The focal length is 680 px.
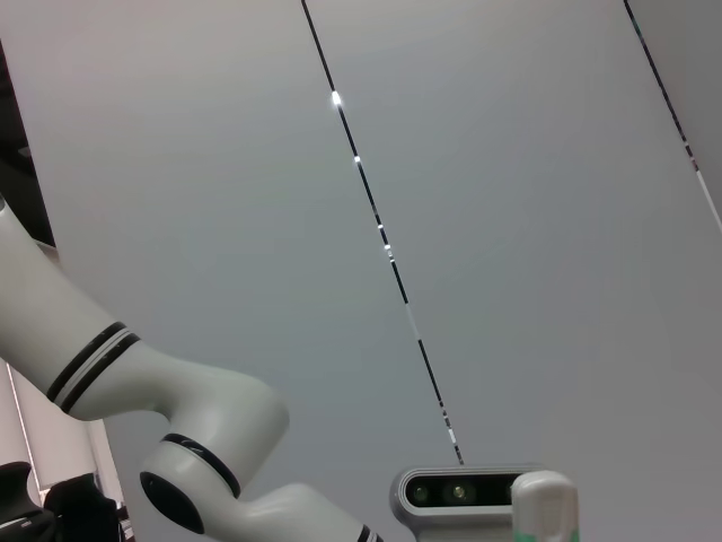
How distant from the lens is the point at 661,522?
2.710ft

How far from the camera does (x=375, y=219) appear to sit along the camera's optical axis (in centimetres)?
85.1

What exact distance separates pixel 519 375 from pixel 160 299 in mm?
452

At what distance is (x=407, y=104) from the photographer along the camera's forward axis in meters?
0.862

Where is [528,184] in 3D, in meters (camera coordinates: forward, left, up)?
(0.858, -0.201, 0.110)

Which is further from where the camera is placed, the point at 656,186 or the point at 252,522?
the point at 656,186

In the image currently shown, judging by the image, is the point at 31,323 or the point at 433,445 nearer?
the point at 31,323

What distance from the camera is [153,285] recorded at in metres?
0.845

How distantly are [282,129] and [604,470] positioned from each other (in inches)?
22.66

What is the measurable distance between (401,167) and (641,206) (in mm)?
303

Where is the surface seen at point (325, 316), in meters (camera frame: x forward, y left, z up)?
(0.842, 0.053, -0.055)

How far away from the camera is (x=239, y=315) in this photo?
2.761 feet

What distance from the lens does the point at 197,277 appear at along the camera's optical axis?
2.774 ft

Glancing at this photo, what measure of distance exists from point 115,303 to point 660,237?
0.677 m

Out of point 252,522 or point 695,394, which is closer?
point 252,522

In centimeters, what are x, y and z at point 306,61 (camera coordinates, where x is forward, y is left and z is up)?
(86.4, 7.8, 26.6)

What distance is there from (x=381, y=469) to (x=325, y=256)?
0.876 ft

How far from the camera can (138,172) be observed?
0.856m

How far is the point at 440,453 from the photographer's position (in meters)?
0.832

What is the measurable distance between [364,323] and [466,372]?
5.51 inches

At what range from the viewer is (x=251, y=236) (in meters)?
0.849
